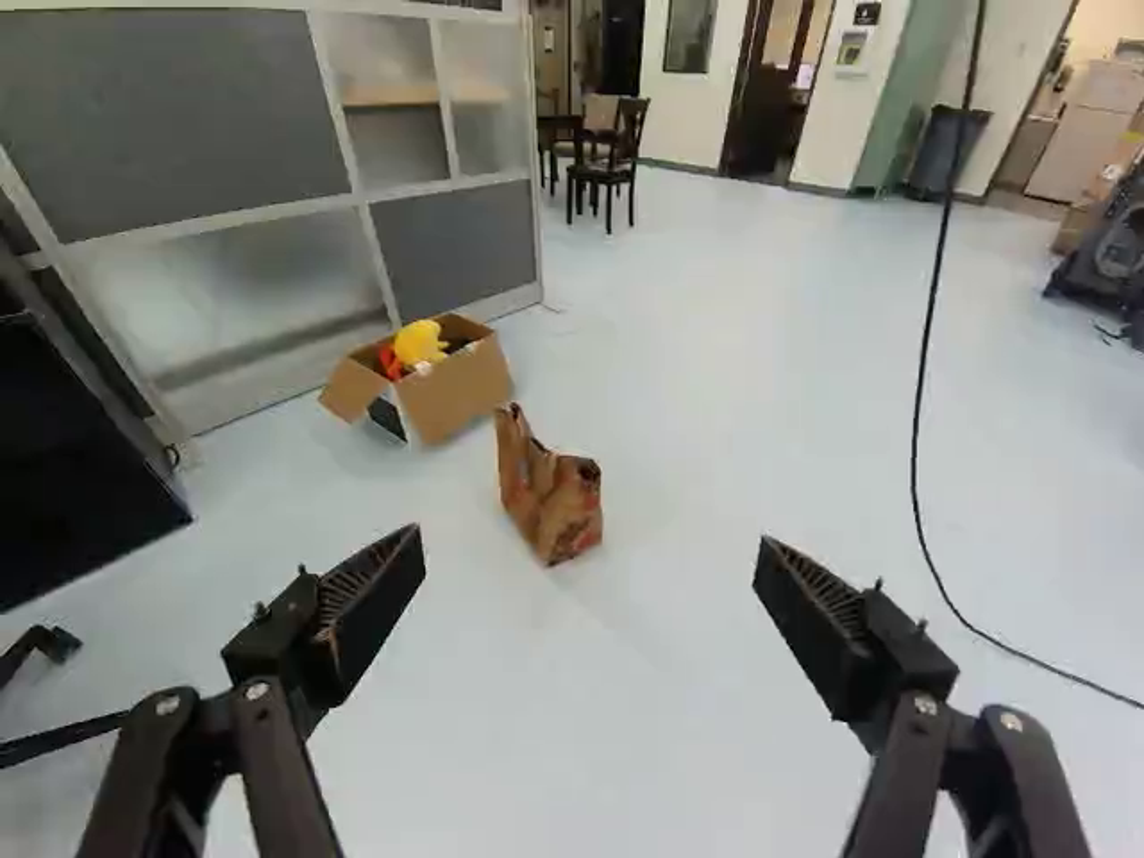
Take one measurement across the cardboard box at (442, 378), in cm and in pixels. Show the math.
Actual span ~ 57.6 cm
Edge pixels: (342, 417), (504, 354)
Span in pixels = sqrt((504 - 342)**2 + (417 - 354)**2) = 174 px
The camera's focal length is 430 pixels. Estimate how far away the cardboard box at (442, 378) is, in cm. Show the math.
Distance from the camera = focal length * actual span / span in pixels = 430 * 57.6 / 174 = 142.3 cm
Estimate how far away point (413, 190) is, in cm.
165.4
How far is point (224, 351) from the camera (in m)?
1.507
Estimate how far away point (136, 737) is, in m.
0.090
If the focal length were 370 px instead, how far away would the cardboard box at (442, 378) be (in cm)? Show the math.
Distance from the camera = focal length * actual span / span in pixels = 370 * 57.6 / 174 = 122.5 cm
